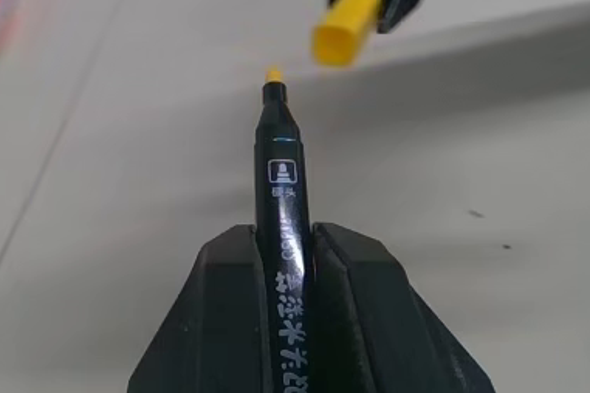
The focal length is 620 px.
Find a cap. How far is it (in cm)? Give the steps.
Pixel: (347, 27)
Endpoints: (326, 12), (368, 36)
Apparent size = √((368 − 326)² + (36 − 12)²) = 48 px
Actual size ≈ 1.1 cm
Depth = focal length × actual size ÷ apparent size = 620 × 1.1 ÷ 48 = 14.2 cm
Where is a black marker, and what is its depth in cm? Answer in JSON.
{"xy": [282, 226], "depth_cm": 9.3}
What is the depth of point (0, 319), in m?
0.26
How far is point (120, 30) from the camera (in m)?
0.45
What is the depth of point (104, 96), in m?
0.38
